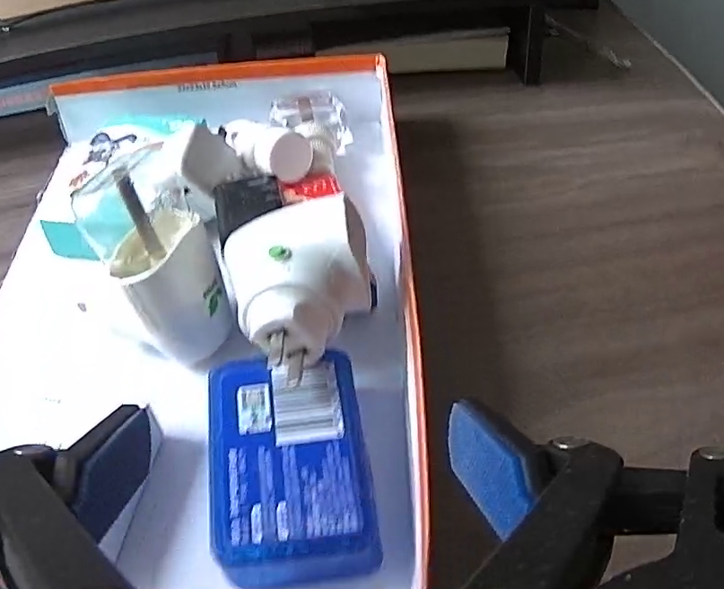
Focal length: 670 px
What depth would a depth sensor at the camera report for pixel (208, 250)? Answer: Around 29.1 centimeters.
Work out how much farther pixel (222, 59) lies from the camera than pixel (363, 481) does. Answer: Around 19.6 centimeters.
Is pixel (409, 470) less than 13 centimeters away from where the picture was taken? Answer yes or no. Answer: No.
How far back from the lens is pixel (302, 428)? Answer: Around 24.8 centimeters.
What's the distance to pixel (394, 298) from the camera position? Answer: Around 33.0 centimeters.
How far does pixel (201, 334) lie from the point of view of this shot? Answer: Around 29.1 centimeters.
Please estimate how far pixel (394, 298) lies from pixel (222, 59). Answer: Around 22.0 centimeters.
